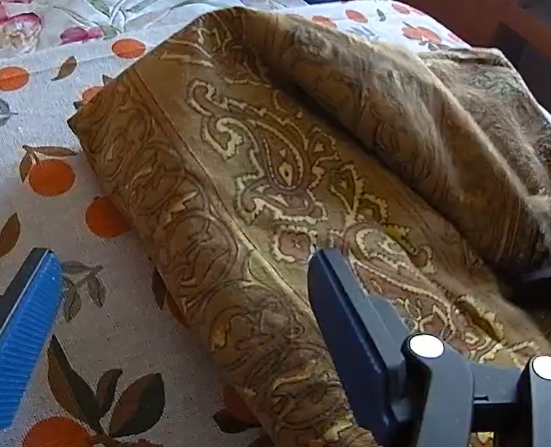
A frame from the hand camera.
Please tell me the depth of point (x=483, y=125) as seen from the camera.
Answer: 9.9 inches
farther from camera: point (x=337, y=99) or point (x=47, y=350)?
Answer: point (x=337, y=99)
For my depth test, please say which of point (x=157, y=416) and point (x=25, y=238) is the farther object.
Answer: point (x=25, y=238)
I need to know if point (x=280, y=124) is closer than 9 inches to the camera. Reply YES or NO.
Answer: YES
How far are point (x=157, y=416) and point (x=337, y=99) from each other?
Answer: 5.3 inches
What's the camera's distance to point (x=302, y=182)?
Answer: 6.4 inches
